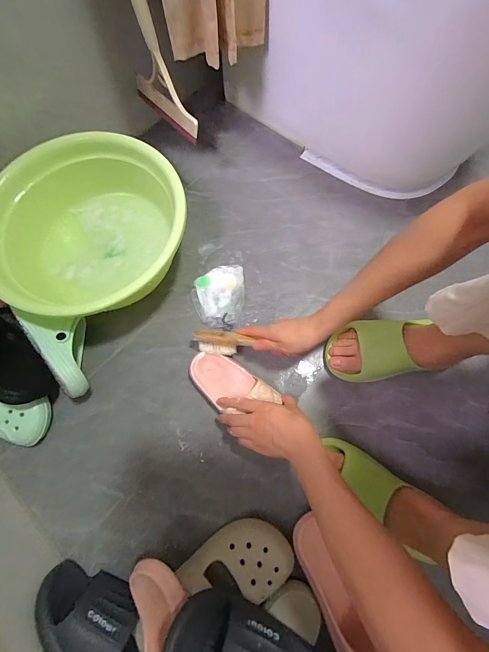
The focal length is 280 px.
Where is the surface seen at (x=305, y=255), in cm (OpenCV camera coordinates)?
(13.3, -15.4, 61.5)

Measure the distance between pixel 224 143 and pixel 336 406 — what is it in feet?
2.256

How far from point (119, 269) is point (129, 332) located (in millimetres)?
136

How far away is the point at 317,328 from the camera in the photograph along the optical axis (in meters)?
0.426

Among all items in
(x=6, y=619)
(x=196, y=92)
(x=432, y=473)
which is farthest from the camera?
(x=196, y=92)

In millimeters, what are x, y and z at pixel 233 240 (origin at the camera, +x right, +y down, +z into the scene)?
(-24, -193, 635)

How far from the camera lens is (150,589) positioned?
390mm

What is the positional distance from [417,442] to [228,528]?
356 mm

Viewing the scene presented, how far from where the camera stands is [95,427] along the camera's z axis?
521 millimetres

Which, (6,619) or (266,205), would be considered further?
(266,205)

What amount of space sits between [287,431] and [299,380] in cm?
15.5

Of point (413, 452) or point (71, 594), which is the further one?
point (413, 452)

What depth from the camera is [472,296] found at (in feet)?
0.772

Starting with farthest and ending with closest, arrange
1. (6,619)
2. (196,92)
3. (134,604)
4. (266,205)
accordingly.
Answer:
1. (196,92)
2. (266,205)
3. (134,604)
4. (6,619)

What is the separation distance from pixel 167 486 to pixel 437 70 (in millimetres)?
864

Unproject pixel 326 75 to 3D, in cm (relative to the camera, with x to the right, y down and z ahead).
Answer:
(15.6, -47.8, 53.9)

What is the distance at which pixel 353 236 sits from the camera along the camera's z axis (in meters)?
0.623

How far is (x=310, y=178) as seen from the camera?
67.5cm

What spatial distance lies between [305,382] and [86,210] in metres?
0.604

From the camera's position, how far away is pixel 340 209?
25.34 inches

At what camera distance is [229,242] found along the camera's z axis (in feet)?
2.076

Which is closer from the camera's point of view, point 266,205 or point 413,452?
point 413,452

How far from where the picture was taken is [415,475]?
48.4cm
